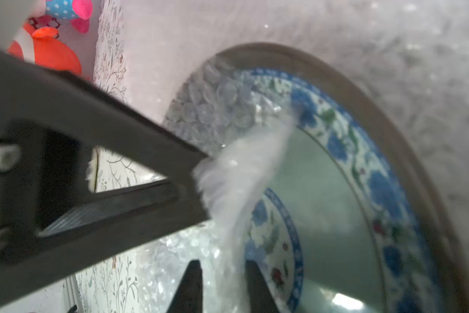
**In the wrist cam view, is the bubble wrap @ (440, 0) up or down from where the gripper points, and by how much? Use cm.**
8.6 centimetres up in the wrist view.

**how far sideways is the bubble wrap @ (440, 0) from the tool tip
Use cm.**
Should be 5.9 centimetres right.

**The bubble wrap @ (440, 0) — depth? Use cm.**
It's 7.0 centimetres away.

